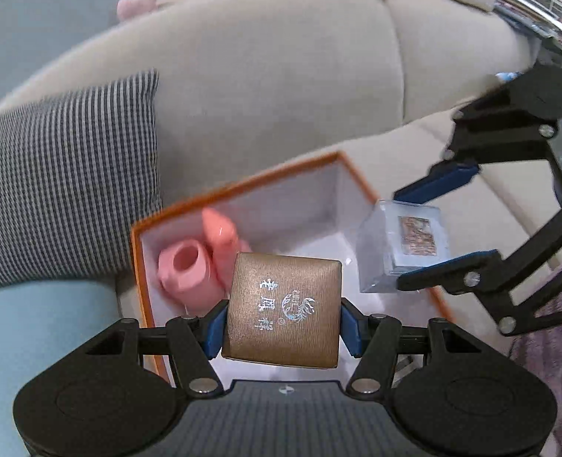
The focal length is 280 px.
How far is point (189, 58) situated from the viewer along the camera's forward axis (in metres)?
0.356

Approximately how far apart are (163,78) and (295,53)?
228 millimetres

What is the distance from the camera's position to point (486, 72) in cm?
61.3

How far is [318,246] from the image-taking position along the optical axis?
0.343 meters

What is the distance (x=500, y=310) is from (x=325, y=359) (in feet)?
0.271

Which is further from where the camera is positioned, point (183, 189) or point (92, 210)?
point (183, 189)

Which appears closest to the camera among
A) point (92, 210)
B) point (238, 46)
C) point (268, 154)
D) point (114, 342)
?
point (114, 342)

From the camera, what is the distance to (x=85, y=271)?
0.328 m

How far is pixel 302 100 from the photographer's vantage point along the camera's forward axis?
1.524ft

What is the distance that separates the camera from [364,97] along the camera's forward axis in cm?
51.3

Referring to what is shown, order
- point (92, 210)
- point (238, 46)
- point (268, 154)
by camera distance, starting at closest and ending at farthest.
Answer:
point (92, 210) → point (238, 46) → point (268, 154)

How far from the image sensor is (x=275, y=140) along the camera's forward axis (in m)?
0.480

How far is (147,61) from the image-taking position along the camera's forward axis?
12.91 inches

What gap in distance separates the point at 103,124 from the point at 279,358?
34.7 centimetres

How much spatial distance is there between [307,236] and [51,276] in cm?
36.5

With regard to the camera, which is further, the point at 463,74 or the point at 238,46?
the point at 463,74

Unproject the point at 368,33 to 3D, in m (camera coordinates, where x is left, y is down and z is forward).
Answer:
(-0.179, -0.407, 0.451)

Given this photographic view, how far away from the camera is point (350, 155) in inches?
18.56

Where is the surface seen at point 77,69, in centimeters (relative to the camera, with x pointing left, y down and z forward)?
(29.6, -23.5, 27.0)

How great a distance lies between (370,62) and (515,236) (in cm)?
44.0

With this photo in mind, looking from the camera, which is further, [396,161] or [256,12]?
[396,161]

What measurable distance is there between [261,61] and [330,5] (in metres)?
0.195

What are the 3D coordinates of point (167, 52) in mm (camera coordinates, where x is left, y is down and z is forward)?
(174, -270, 336)
